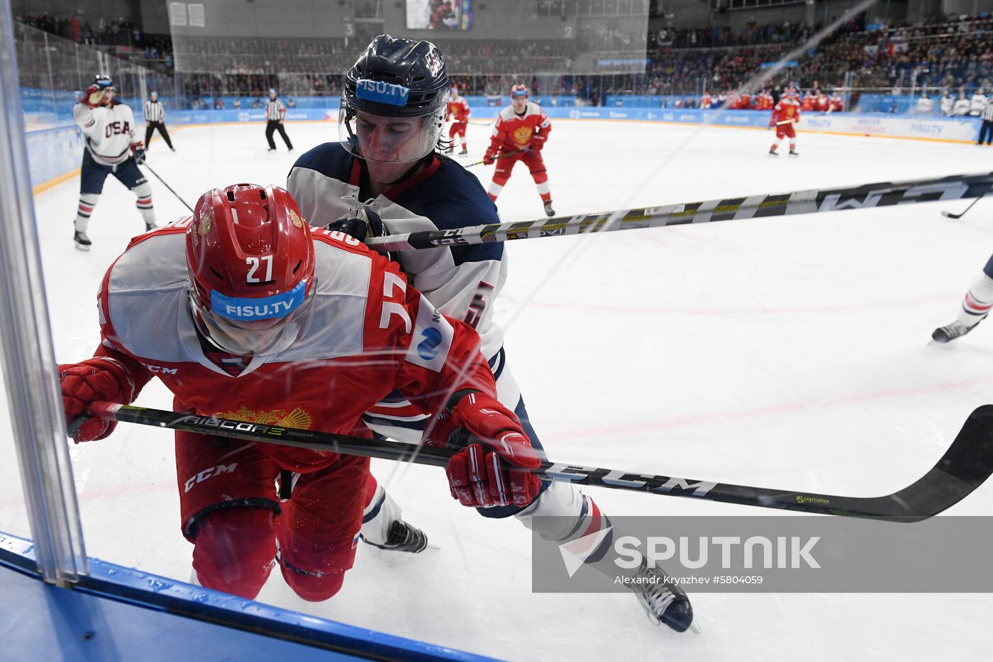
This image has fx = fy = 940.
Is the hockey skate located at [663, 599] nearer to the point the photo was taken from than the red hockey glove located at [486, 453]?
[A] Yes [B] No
[B]
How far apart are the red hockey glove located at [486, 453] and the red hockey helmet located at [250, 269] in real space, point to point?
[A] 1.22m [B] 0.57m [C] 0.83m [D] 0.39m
[B]
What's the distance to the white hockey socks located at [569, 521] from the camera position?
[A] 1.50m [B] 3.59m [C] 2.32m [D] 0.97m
[C]
